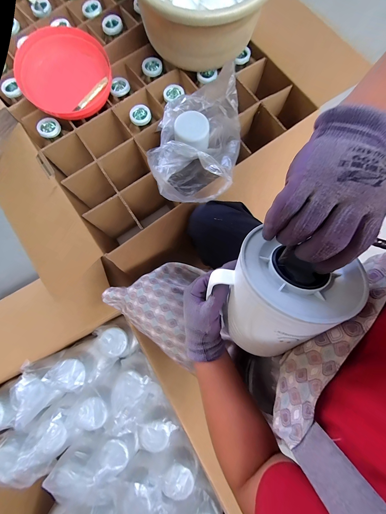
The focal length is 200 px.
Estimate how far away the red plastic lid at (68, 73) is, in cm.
54.6
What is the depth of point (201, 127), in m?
0.463
